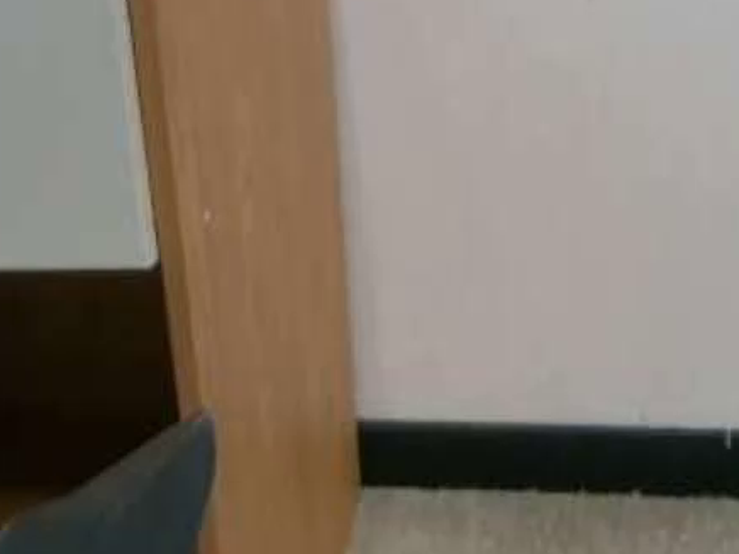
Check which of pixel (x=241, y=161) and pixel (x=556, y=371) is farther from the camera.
pixel (x=556, y=371)
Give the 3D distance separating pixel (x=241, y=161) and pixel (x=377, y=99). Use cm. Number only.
25.4
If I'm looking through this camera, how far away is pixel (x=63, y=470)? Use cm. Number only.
74.3
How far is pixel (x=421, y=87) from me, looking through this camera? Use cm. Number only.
74.1
